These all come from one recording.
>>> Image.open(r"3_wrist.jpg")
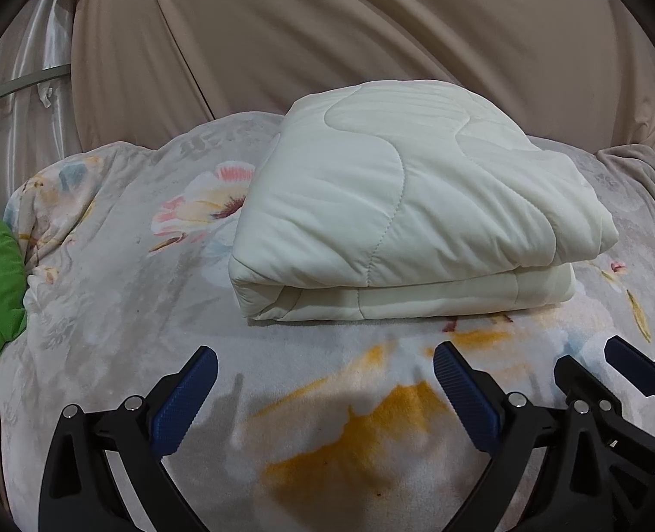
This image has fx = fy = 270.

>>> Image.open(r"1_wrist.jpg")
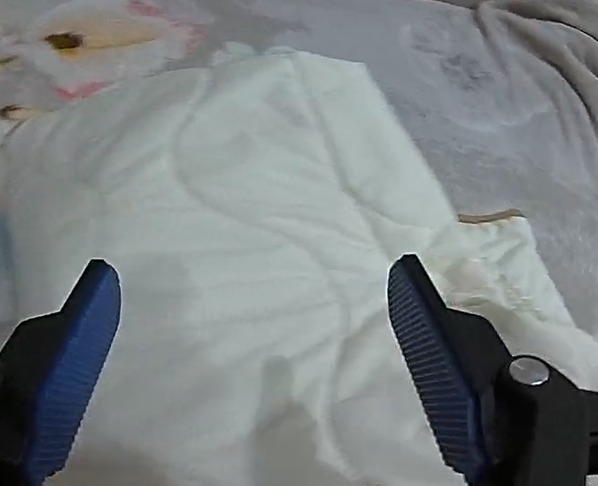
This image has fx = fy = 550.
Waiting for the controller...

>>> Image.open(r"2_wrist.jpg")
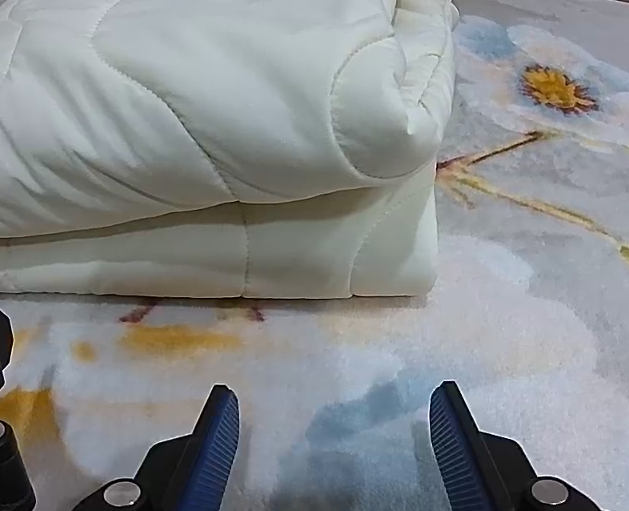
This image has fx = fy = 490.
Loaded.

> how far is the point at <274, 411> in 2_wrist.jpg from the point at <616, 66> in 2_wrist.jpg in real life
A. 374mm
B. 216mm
A
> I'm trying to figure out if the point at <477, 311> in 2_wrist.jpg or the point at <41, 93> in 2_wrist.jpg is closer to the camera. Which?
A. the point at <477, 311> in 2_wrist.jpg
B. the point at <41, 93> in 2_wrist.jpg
B
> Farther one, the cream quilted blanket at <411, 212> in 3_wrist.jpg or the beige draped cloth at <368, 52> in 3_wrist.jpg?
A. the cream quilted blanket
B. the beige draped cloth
B
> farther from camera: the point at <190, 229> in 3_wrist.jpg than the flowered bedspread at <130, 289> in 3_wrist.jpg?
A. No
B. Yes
B
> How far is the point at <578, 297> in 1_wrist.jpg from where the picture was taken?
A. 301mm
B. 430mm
B
